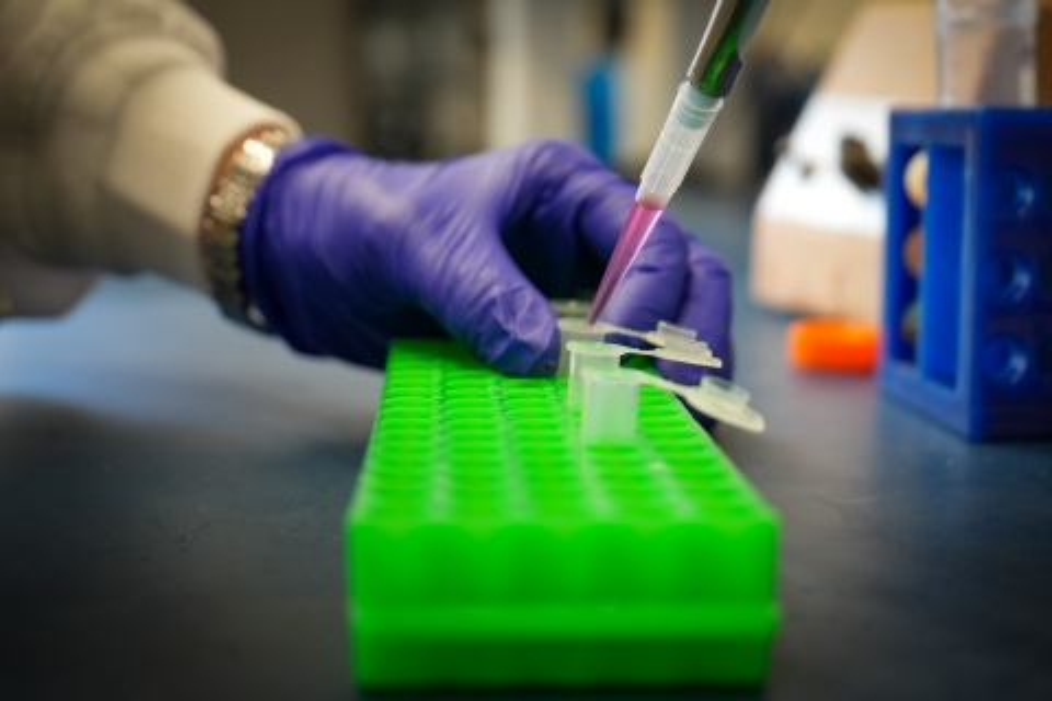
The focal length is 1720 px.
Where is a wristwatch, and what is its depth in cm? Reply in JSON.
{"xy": [233, 220], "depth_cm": 52.8}
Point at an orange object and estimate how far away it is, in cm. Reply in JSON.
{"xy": [833, 347], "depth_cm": 60.9}
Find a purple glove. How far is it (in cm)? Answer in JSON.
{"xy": [461, 253], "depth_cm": 46.9}
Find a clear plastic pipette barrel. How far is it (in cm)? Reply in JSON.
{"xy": [658, 182], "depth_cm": 42.8}
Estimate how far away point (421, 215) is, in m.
0.487
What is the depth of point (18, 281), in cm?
59.4
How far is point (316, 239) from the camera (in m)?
0.509
